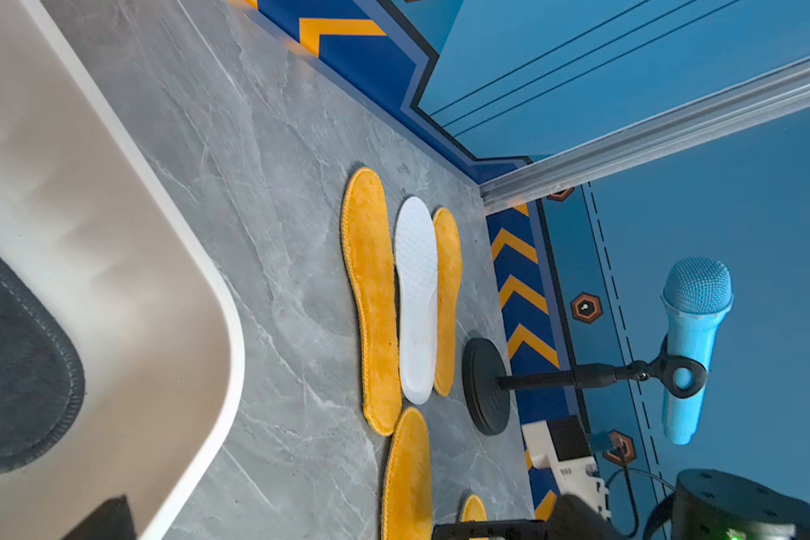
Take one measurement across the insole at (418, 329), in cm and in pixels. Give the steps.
Physical span ≈ 22.1 cm
Edge pixels: (413, 196), (422, 402)
Span in pixels = √((422 − 413)² + (402 − 196)²) = 206 px
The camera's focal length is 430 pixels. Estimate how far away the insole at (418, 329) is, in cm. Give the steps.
Depth = focal length × physical span / span in pixels = 430 × 22.1 / 206 = 46.1 cm
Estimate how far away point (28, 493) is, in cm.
17.7
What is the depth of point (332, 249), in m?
0.383
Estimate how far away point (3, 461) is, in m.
0.158
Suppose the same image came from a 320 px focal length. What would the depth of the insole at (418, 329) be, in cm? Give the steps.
Depth = focal length × physical span / span in pixels = 320 × 22.1 / 206 = 34.3 cm
